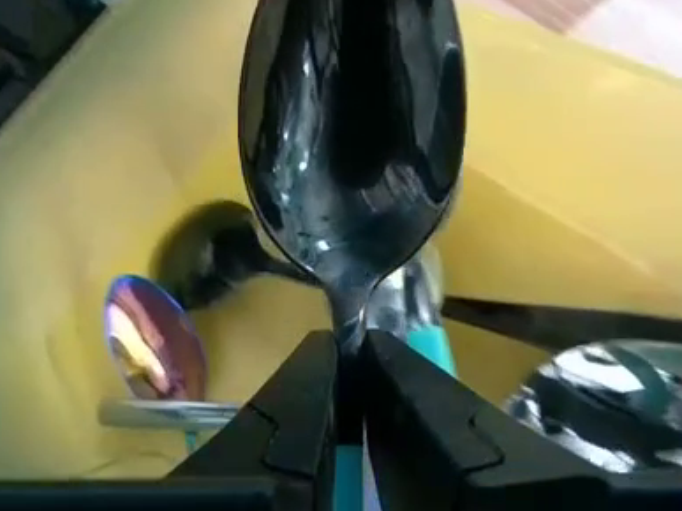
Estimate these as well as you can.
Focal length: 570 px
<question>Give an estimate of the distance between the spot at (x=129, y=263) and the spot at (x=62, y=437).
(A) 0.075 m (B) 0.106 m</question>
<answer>A</answer>
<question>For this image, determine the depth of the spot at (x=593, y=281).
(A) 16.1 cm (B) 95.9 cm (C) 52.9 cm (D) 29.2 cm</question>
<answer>A</answer>
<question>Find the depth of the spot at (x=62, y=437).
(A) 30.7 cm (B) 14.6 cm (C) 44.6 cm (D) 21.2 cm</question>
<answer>D</answer>
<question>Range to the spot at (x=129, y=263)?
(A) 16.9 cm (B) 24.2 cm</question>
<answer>B</answer>
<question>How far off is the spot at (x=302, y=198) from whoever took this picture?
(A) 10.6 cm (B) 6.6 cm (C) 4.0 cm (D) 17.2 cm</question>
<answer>A</answer>
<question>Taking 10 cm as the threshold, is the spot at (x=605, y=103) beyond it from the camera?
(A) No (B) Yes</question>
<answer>B</answer>
